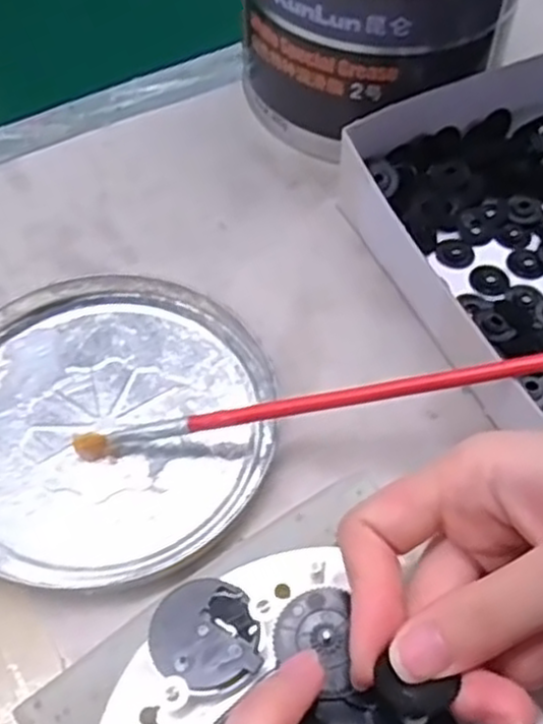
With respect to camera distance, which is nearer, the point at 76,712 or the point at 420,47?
the point at 76,712

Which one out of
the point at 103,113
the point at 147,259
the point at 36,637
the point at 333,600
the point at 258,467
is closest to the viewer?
the point at 333,600

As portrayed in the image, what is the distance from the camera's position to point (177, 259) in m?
0.338

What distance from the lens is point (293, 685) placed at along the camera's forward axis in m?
0.162

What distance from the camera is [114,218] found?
352 mm

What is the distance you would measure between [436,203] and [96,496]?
0.194 m

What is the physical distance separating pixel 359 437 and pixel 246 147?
163 mm

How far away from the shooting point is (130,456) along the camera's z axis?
0.287 m

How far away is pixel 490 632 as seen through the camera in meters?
0.166

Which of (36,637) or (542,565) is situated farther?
(36,637)

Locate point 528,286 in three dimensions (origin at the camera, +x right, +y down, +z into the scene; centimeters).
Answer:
(11.0, -3.2, 32.6)

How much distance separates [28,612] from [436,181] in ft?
0.807

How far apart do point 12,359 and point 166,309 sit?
2.50 inches

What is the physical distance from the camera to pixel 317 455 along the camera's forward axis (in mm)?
285

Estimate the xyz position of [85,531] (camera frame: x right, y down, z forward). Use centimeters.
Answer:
(-6.4, 5.9, 26.9)

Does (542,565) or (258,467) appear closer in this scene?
(542,565)

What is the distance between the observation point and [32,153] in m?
0.376

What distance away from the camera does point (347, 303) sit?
32.4 cm

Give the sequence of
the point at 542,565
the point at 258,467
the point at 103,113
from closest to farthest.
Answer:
the point at 542,565, the point at 258,467, the point at 103,113

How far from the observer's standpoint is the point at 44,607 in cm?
25.6

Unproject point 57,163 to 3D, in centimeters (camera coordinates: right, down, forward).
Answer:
(-9.9, -9.1, 37.0)

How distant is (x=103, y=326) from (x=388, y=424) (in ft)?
0.401

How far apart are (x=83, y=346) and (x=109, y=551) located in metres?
0.088
